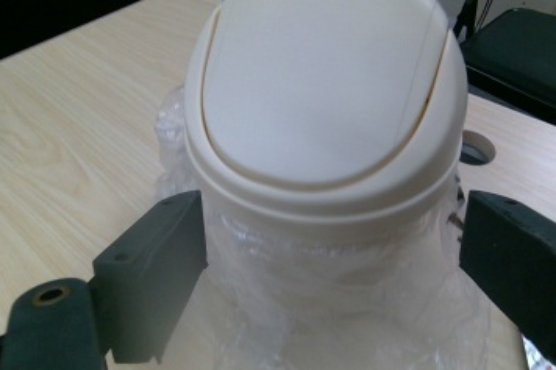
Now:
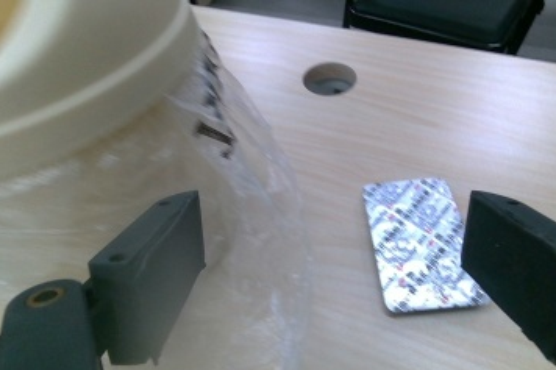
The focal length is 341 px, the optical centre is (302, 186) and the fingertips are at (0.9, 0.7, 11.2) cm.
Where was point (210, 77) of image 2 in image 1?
[457, 184]
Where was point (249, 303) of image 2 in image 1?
[415, 352]
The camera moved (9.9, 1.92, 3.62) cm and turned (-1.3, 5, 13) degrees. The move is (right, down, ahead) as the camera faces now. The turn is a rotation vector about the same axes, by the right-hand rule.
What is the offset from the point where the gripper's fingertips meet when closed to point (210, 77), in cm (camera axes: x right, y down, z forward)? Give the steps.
Match in image 1: (457, 184)
Lens distortion: small
Corrected for the turn = (457, 184) rotated by (1.3, -5, -13) degrees = (418, 146)
Shift in x = 418 - 210 = 208 px
Pixels from centre = 418 - 302 = 116 px
Depth = (focal length * move right - pixels from centre * move ahead) / shift = (341 * 9.9 - 116 * 3.62) / 208 = (3375.9 - 419.92) / 208 = 2955.98 / 208 = 14.2 cm
Right of the camera = (x - centre x) * depth / focal length = (210 - 302) * 14.2 / 341 = -3.8 cm
Down from the camera = (y - centre y) * depth / focal length = (77 - 186) * 14.2 / 341 = -4.5 cm
From the fingertips = (right, down, depth) - fingertips = (-3.8, -4.5, 14.2) - (0.9, 0.7, 11.2) = (-4.7, -5.2, 3.0) cm
Would closing now pinch that exact spot? no
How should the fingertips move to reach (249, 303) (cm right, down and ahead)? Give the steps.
Match in image 1: (415, 352)
Lens distortion: small
Corrected for the turn = (415, 352) rotated by (1.3, -5, -13) degrees = (414, 313)
Shift in x = 414 - 249 = 165 px
Pixels from centre = 414 - 302 = 112 px
Depth = (focal length * move right - pixels from centre * move ahead) / shift = (341 * 9.9 - 112 * 3.62) / 165 = (3375.9 - 405.44) / 165 = 2970.46 / 165 = 18.0 cm
Right of the camera = (x - centre x) * depth / focal length = (249 - 302) * 18.0 / 341 = -2.8 cm
Down from the camera = (y - centre y) * depth / focal length = (303 - 186) * 18.0 / 341 = 6.2 cm
From the fingertips = (right, down, depth) - fingertips = (-2.8, 6.2, 18.0) - (0.9, 0.7, 11.2) = (-3.7, 5.5, 6.8) cm
Would closing now pinch that exact spot? no
